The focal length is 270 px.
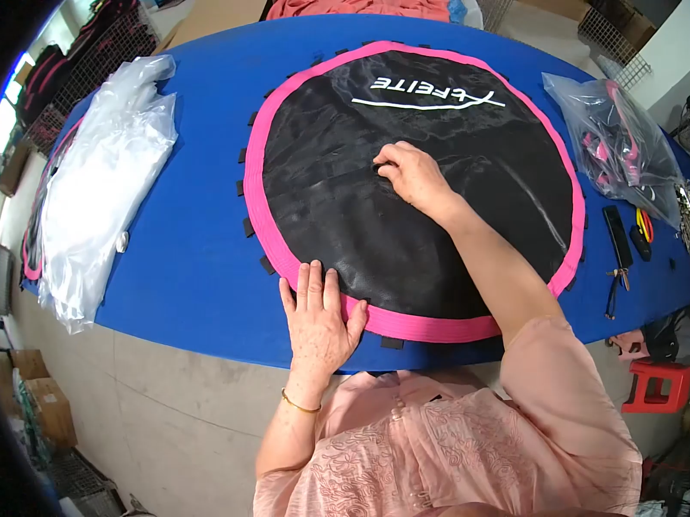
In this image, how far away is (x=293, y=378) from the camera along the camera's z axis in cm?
35.3

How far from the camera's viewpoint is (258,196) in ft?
1.467

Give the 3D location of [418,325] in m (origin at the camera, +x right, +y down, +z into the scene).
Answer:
(0.107, 0.100, 0.376)

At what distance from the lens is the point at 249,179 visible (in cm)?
45.4

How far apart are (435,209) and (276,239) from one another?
0.834 feet

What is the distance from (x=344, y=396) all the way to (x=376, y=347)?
0.406ft

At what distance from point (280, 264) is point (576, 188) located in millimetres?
640

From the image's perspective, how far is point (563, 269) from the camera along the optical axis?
383 millimetres

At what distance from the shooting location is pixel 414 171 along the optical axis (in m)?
0.365

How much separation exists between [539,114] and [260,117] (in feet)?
2.221

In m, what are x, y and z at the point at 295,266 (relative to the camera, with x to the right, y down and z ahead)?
(-0.079, 0.013, 0.417)

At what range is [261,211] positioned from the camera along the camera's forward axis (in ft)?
1.444

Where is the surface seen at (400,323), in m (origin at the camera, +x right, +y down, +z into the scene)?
(0.081, 0.097, 0.381)

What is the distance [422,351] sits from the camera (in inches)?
15.43

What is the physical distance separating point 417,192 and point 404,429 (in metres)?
0.315

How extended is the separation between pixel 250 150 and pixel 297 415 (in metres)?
0.467

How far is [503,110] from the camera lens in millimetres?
477

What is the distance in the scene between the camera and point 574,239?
1.282ft
